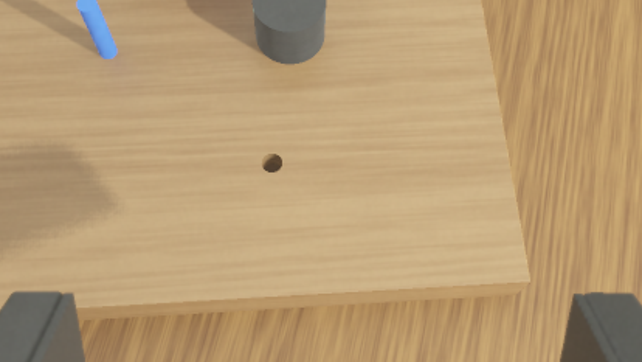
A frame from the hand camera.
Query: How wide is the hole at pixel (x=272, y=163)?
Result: around 5 millimeters
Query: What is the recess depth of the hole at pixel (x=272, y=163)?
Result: around 7 millimeters
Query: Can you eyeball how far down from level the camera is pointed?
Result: around 68°
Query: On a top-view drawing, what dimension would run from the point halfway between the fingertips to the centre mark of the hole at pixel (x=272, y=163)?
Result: around 57 millimeters
